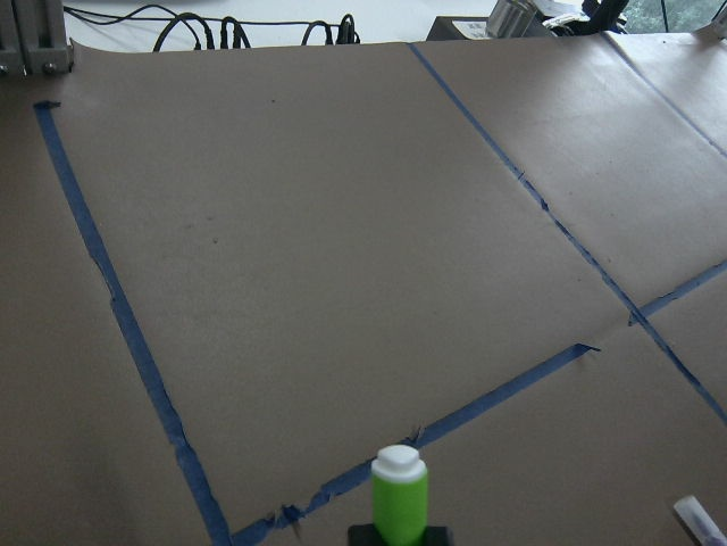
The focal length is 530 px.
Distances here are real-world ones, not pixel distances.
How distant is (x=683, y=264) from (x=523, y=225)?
0.191 meters

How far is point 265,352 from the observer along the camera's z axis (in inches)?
13.33

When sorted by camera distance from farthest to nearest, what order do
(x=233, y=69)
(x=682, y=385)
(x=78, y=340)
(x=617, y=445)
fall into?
(x=233, y=69) > (x=682, y=385) > (x=617, y=445) > (x=78, y=340)

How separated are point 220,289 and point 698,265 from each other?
49.1 centimetres

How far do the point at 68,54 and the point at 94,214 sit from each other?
150 millimetres

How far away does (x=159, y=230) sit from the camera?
366mm

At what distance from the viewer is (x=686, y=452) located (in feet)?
1.321

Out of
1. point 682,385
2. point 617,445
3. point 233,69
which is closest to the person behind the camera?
point 617,445

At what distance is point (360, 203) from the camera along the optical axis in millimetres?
445

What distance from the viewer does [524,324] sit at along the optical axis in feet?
1.395

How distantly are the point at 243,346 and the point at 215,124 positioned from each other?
208 mm

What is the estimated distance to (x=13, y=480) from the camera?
0.256 m

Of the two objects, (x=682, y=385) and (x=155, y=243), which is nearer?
(x=155, y=243)

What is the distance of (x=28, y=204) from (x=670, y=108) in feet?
2.662

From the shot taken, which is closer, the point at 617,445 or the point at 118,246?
the point at 118,246

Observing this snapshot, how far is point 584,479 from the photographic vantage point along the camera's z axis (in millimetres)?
360

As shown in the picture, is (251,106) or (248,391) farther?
(251,106)

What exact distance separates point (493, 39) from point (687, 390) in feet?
1.643

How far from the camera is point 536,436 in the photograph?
1.208ft

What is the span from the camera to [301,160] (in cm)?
45.2

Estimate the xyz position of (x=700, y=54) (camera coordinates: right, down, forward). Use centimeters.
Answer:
(61.0, -40.3, 95.3)

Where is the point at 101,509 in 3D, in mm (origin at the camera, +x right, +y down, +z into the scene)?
(-130, 115, 261)

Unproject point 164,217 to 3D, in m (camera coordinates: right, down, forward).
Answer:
(-0.141, -0.041, 0.373)
